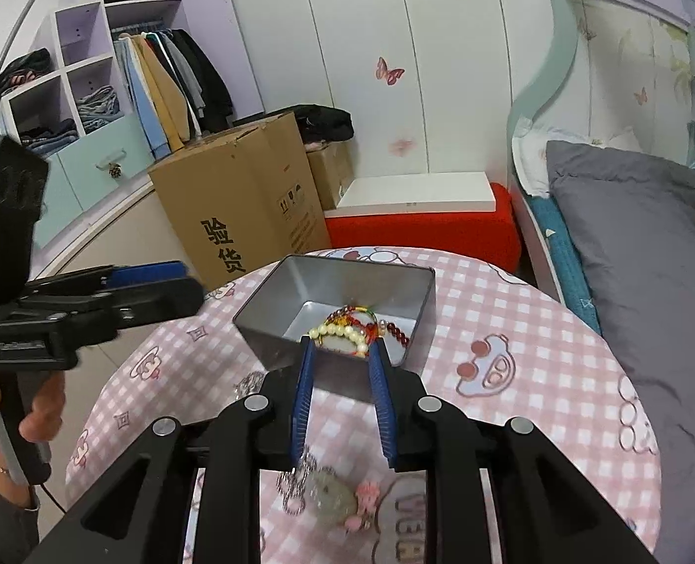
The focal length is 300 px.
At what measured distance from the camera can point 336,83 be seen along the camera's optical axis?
1121 mm

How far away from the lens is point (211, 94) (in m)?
1.051

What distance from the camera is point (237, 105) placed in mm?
1197

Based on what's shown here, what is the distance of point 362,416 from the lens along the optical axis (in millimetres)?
219

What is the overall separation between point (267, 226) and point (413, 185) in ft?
2.247

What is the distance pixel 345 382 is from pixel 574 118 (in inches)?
55.26

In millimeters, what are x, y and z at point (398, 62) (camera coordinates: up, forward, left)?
(887, 999, -214)

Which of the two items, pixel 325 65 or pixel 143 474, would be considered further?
pixel 325 65

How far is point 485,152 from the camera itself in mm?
1158

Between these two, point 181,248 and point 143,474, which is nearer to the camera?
point 143,474

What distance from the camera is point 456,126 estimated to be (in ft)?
3.682

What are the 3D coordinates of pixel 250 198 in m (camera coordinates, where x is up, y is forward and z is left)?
(0.228, 0.783, 0.265)

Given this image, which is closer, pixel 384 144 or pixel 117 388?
pixel 117 388

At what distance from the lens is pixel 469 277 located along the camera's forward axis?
0.304 m

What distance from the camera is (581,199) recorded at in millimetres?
688

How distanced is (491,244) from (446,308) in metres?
0.920

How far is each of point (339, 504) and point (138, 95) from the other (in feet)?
4.172

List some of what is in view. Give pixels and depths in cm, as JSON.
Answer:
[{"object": "cardboard box", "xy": [242, 206], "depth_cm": 81.0}, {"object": "pale green pendant", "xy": [331, 495], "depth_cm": 17.2}, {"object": "red stool", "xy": [420, 236], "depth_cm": 112.8}]
